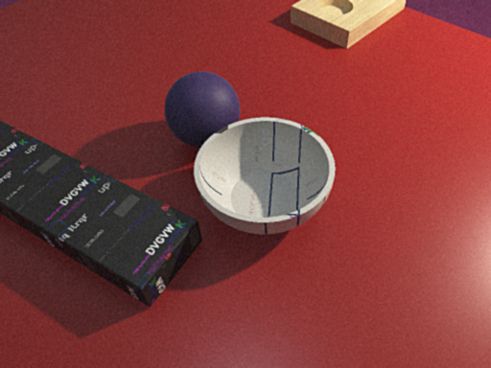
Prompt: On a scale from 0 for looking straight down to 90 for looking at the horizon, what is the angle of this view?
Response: 40 deg

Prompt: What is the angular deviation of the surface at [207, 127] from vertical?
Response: 13 deg

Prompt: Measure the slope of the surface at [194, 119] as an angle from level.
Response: 63 deg

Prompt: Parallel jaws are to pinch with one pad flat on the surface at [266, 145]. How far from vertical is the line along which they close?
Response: 60 deg

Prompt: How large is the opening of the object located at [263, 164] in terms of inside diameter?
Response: 83 mm

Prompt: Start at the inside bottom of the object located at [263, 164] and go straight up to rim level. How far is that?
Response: 33 mm

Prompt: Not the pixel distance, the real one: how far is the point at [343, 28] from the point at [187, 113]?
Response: 197 mm

